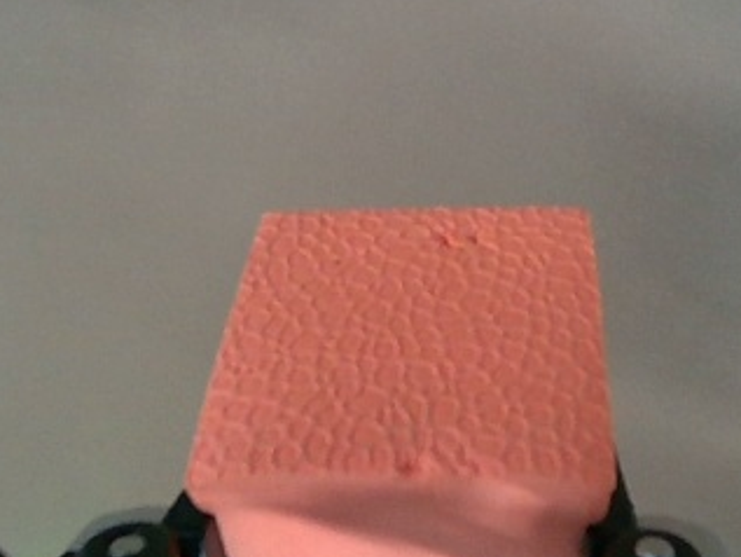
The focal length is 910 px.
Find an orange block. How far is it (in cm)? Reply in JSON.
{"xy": [403, 469], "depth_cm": 11.9}
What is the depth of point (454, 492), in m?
0.119
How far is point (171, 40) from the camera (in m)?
0.358
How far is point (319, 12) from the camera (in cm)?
34.9
